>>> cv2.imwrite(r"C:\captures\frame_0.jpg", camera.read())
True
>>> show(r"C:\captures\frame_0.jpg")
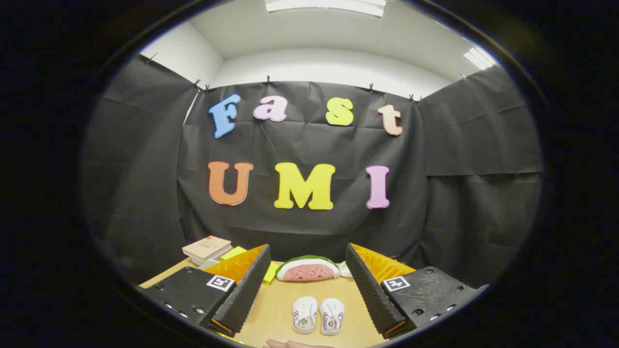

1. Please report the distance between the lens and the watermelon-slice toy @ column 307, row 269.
56.9 centimetres
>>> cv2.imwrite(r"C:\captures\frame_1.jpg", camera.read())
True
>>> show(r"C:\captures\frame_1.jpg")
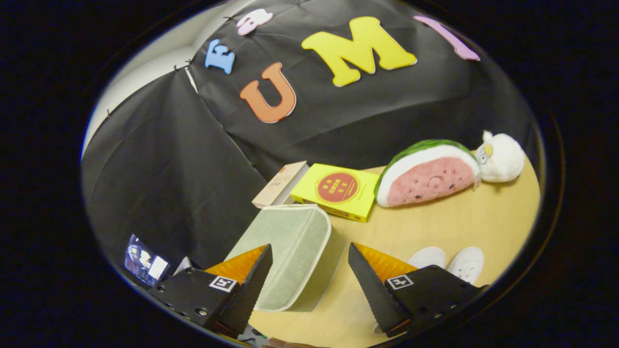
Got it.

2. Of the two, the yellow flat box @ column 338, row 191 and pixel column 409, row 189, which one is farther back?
the yellow flat box @ column 338, row 191
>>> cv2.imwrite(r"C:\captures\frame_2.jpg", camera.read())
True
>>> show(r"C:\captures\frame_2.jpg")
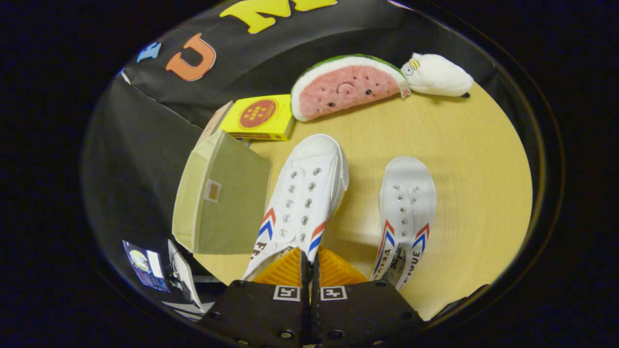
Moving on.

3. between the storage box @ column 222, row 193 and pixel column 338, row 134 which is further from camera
pixel column 338, row 134
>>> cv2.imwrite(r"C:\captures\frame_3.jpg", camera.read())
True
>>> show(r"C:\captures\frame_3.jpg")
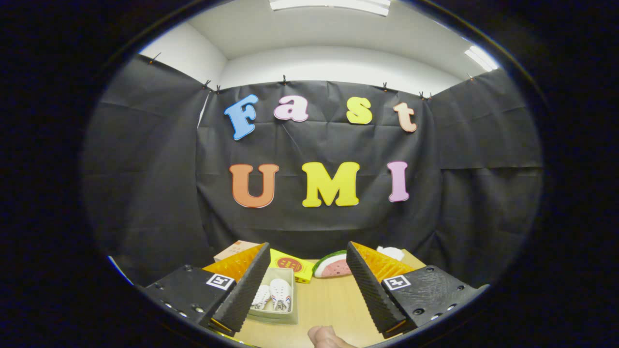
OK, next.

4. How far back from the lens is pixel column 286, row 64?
89.7 centimetres
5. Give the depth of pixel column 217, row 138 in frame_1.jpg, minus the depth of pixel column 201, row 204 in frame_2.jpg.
60.3 centimetres
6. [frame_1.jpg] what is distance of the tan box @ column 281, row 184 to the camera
58.6 centimetres
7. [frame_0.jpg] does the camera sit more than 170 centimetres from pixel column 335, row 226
no
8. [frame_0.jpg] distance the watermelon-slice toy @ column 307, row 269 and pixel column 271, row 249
37.4 centimetres
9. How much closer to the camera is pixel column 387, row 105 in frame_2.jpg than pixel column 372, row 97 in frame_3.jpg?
58.7 centimetres
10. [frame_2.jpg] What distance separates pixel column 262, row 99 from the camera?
42.6 centimetres
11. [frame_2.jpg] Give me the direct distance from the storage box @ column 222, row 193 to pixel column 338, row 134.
28.4 centimetres
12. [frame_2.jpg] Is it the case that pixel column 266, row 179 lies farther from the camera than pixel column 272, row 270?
yes
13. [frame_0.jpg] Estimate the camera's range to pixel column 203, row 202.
81.8 centimetres
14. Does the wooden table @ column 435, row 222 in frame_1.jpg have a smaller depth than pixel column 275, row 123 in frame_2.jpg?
yes
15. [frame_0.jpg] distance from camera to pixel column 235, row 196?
85.8 centimetres
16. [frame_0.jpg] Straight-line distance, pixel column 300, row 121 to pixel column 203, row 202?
87.0 centimetres
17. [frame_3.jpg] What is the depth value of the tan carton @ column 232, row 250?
64.0 centimetres
